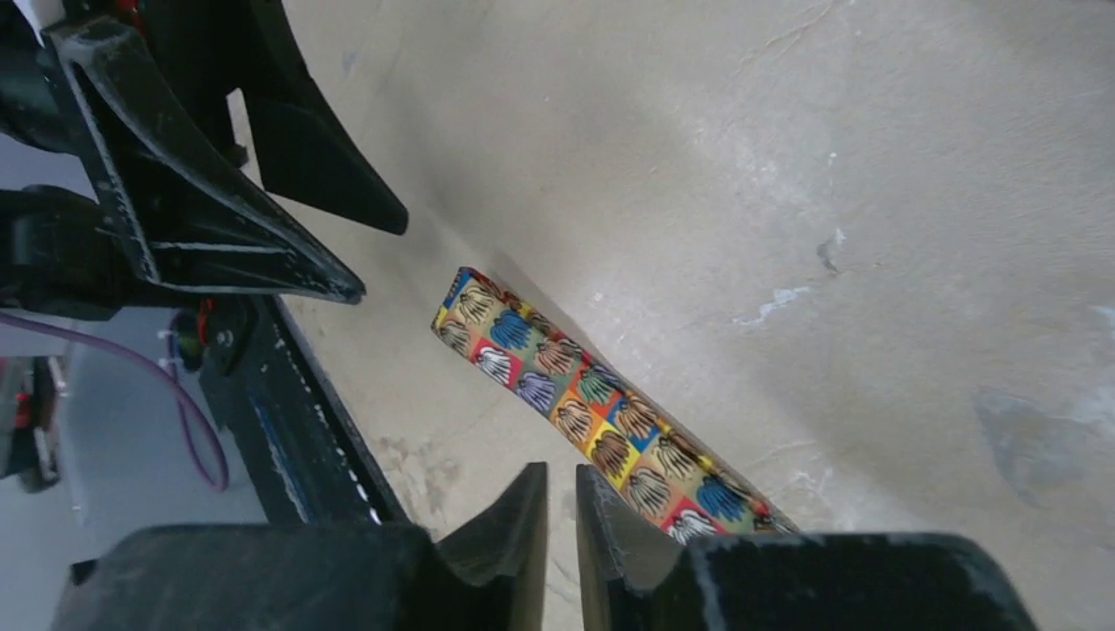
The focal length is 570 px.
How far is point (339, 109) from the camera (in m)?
0.391
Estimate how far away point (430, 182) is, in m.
0.329
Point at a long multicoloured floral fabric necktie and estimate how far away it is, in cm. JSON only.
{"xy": [667, 473], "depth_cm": 22.0}
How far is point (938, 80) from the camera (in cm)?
17.6
